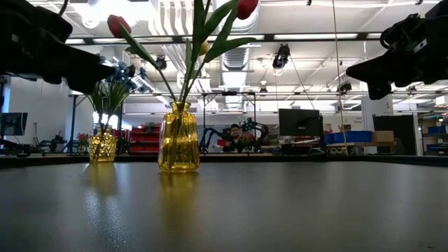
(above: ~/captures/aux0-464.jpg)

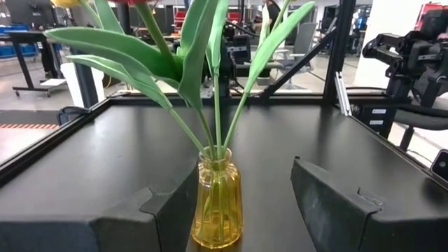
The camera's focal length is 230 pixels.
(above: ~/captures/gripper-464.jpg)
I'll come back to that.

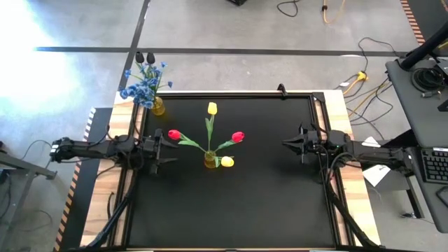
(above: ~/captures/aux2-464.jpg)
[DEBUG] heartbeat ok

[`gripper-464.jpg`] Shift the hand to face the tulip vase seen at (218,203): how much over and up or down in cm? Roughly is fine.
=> 2cm to the left, 10cm down
